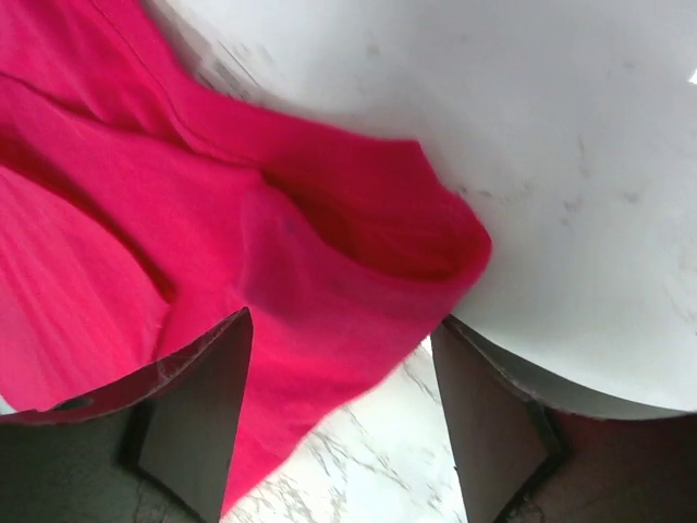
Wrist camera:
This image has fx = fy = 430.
Depth-wise, the point at (x=294, y=56) or the point at (x=640, y=217): which comes first?

the point at (x=640, y=217)

Q: distance between the point at (x=413, y=193) and the point at (x=640, y=217)? [centimetres]

about 5.9 cm

Is the point at (x=190, y=60) located more distant from the camera compared to the point at (x=413, y=193)? Reply YES or NO.

YES

What's the camera's distance to the point at (x=365, y=329)? [centimetres]

about 15.2 cm

What is the distance between the camera and the point at (x=306, y=194)? [centimetres]

about 14.4 cm

Depth to the point at (x=69, y=320), please. [centimetres]

about 31.5 cm

